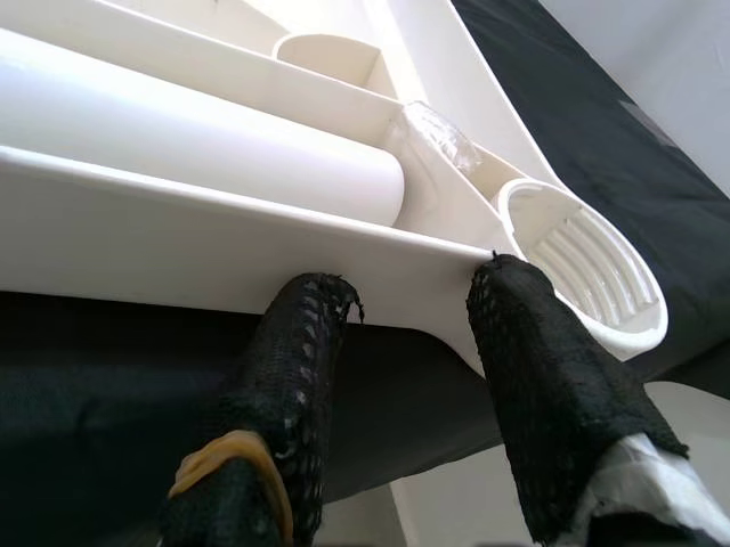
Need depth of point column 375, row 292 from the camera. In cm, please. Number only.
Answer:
10.2
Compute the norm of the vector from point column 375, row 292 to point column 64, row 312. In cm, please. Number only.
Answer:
6.1
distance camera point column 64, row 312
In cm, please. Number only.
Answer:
8.8
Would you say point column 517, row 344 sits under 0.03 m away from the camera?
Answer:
No
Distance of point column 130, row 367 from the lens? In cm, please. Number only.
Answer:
8.9
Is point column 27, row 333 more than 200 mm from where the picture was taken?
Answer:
No
